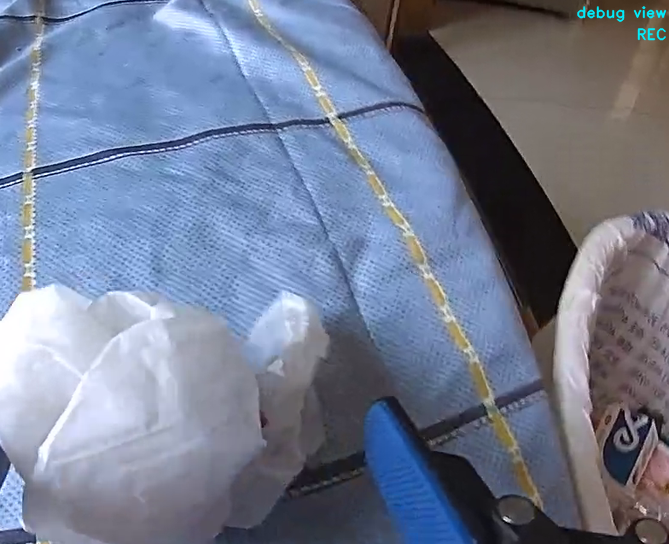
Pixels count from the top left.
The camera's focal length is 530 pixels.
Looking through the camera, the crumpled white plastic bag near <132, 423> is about 9 cm away.
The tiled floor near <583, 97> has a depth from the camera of 140 cm.
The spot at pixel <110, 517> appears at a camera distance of 9 cm.
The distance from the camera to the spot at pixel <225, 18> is 32 cm.
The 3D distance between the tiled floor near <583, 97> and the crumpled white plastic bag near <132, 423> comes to 163 cm.
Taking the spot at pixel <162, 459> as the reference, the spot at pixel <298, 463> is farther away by 4 cm.
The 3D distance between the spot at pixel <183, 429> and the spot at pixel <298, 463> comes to 5 cm.
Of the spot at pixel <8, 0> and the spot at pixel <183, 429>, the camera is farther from the spot at pixel <8, 0>.
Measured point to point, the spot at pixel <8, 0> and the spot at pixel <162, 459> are 37 cm apart.
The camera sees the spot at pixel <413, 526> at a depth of 9 cm.
